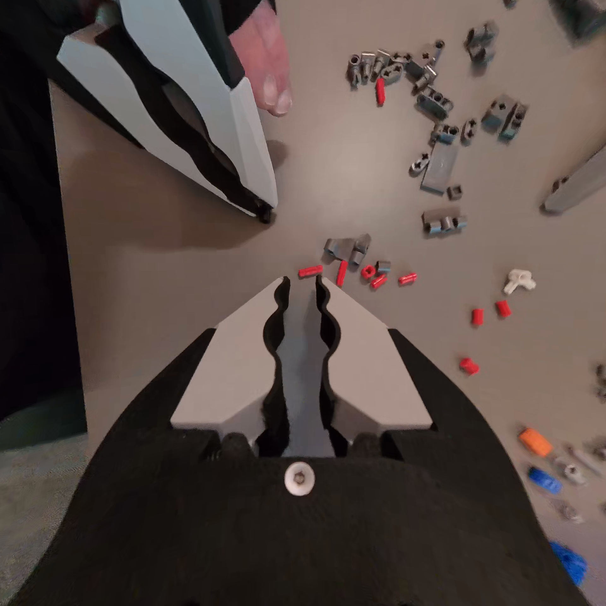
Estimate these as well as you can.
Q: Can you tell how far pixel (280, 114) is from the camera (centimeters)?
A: 15.7 cm
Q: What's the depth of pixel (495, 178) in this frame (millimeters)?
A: 167 mm
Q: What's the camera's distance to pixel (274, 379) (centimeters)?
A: 7.4 cm
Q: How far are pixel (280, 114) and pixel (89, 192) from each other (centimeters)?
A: 13.7 cm
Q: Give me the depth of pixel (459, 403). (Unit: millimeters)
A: 68 mm
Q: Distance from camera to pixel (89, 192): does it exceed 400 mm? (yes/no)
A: no
